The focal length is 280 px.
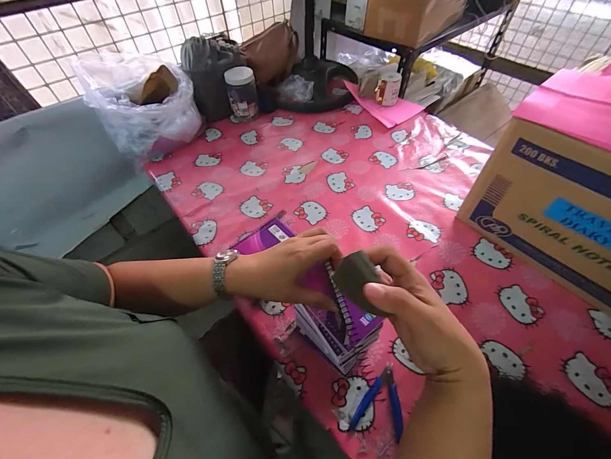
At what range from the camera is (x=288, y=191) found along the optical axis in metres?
0.816

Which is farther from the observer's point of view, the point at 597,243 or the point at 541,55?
the point at 541,55

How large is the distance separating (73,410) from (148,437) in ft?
0.185

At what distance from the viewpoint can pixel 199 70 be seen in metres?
0.908

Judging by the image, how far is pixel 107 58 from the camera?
0.838 metres

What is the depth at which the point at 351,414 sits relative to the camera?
1.561ft

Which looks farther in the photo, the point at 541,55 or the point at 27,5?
the point at 541,55

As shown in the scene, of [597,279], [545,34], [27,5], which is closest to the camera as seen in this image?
[597,279]

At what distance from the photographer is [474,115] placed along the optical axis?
1489 mm

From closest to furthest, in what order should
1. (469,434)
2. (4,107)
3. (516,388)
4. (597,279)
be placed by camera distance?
(469,434), (516,388), (597,279), (4,107)

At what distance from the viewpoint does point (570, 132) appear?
1.517 ft

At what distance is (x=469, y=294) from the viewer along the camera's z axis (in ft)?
1.968

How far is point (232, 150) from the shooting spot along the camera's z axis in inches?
36.91

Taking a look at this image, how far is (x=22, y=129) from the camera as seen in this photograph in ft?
2.666

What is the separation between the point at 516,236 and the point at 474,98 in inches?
47.49

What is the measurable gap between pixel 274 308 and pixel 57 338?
0.407 meters

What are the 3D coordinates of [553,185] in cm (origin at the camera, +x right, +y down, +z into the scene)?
(45.2, -8.0, 51.2)

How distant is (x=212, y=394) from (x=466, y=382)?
232mm

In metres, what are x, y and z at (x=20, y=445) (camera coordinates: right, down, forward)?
(-0.167, 0.126, 0.164)

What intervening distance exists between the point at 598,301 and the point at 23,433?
2.871 feet

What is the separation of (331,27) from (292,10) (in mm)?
171

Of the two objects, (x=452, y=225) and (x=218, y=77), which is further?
(x=218, y=77)

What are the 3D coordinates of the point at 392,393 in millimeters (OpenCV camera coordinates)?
(153, 288, 495)
